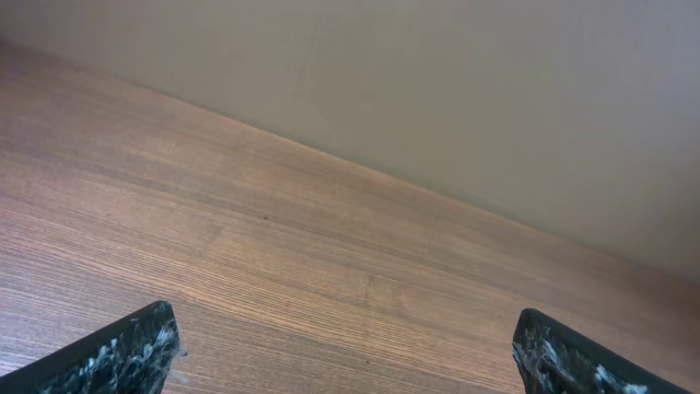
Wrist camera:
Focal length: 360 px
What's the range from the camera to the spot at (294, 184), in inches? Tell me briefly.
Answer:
The range from the camera to the spot at (294, 184) is 19.4 inches.
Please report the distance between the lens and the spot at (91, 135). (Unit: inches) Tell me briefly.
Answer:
Seen from the camera, the spot at (91, 135) lies at a depth of 16.4 inches.
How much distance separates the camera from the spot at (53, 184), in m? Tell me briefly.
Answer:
The spot at (53, 184) sits 0.330 meters from the camera.
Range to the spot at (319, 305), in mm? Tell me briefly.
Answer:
Seen from the camera, the spot at (319, 305) lies at a depth of 326 millimeters.
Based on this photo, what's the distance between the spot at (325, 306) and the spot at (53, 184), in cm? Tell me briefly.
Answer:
The Euclidean distance from the spot at (325, 306) to the spot at (53, 184) measures 28.0 centimeters.
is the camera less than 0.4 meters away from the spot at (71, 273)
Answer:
Yes
